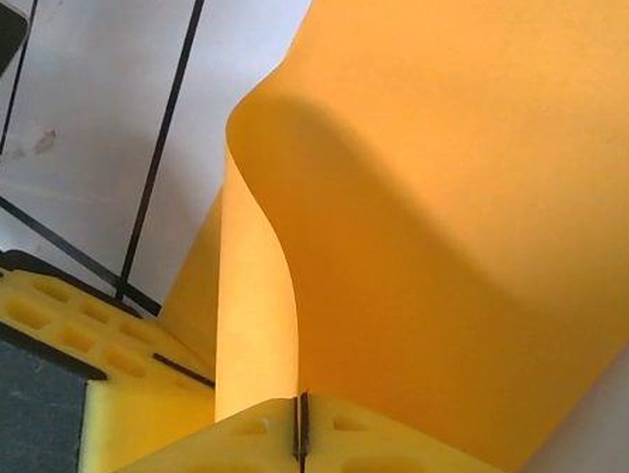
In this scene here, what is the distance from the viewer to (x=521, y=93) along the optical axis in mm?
103

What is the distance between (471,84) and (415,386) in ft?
0.195

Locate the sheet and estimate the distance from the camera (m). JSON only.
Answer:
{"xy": [516, 148], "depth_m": 0.102}

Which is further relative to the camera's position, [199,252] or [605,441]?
[199,252]

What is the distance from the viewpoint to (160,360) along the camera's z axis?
5.15 inches

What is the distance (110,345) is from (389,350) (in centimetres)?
6.2

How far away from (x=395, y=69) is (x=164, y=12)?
3.35 inches

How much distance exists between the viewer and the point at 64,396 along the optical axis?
0.105m

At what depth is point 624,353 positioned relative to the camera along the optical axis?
0.300 feet

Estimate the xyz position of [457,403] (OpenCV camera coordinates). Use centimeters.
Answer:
(2.6, 3.1, 10.5)

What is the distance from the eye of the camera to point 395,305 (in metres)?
0.113

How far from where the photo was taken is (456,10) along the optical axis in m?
0.111

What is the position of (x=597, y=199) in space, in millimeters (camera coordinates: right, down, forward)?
(47, -6, 95)

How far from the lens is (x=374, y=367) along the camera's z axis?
11.4cm

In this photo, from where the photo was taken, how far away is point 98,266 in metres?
0.177

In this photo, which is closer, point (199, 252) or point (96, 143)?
point (199, 252)

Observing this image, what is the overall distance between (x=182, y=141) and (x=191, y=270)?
3.7 centimetres
